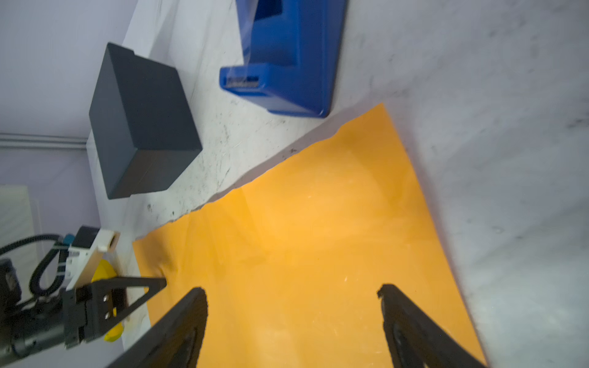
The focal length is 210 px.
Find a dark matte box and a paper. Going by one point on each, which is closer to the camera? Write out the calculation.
Dark matte box: at (146, 136), depth ≈ 22.3 cm
Paper: at (291, 251), depth ≈ 19.5 cm
Compare the depths: 19.5 < 22.3
Closer: paper
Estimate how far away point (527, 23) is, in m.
0.098
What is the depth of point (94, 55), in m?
0.438
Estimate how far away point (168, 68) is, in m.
0.283
